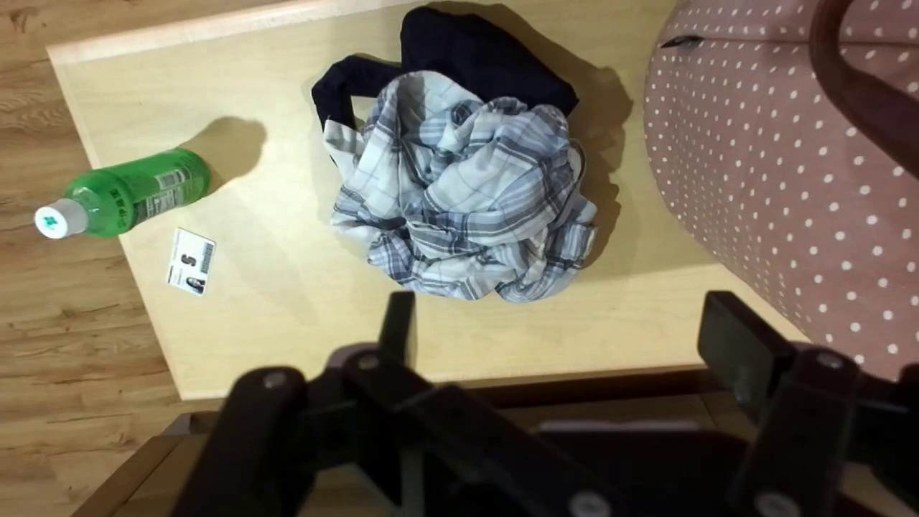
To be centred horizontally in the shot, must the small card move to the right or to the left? right
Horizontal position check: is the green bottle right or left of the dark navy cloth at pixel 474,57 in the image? left
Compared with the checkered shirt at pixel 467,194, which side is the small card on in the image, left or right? left
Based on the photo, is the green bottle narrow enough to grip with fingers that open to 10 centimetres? yes
